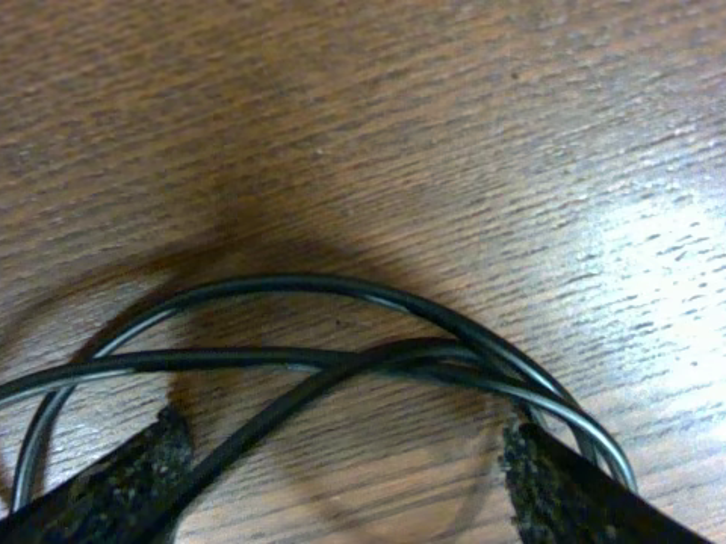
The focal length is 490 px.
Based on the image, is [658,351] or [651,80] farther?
[658,351]

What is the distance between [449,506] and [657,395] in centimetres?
5.2

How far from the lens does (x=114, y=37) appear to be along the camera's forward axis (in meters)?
0.071

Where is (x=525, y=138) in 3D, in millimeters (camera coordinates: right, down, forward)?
(27, -23, 83)

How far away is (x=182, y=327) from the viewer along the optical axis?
0.290 ft

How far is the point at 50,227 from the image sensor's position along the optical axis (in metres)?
0.080

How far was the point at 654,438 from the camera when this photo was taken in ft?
0.365

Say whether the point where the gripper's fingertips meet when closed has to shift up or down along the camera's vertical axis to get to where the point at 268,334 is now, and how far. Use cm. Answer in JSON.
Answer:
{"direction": "up", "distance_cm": 2.2}

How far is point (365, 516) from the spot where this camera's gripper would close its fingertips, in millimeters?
26

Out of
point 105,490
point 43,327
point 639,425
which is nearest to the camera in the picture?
point 105,490

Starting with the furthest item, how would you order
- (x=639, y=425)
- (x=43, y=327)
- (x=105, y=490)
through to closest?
(x=639, y=425)
(x=43, y=327)
(x=105, y=490)

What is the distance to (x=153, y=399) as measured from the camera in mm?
94

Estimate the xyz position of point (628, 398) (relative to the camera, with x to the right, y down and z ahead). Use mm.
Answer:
(57, 27, 106)

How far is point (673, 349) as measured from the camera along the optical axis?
10.3 cm

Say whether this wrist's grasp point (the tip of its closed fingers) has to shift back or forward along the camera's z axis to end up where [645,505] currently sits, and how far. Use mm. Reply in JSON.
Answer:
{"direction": "back", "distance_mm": 30}

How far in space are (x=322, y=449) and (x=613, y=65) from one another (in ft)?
0.293

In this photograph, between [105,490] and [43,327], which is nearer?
[105,490]

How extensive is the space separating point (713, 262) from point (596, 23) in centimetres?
5.2

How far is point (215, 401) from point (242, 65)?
0.061 meters

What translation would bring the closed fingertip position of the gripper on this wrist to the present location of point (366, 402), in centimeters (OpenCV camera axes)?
(0.2, -0.8, 0.4)

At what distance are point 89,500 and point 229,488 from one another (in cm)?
4.5

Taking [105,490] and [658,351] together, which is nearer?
[105,490]

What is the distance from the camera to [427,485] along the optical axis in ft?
0.357

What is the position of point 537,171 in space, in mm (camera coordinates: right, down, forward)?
(30, -18, 85)

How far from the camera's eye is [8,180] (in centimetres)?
7.7

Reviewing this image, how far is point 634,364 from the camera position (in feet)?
0.338
